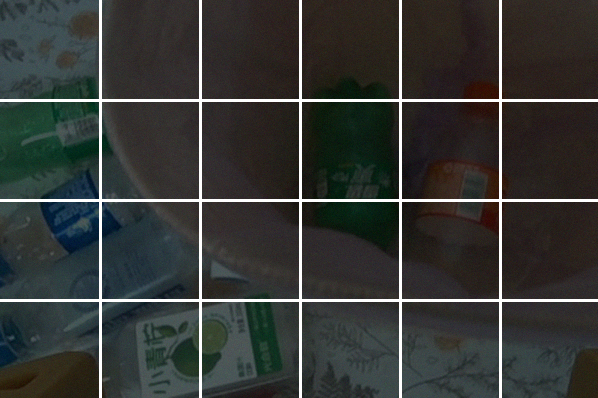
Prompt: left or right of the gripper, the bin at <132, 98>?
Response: Left

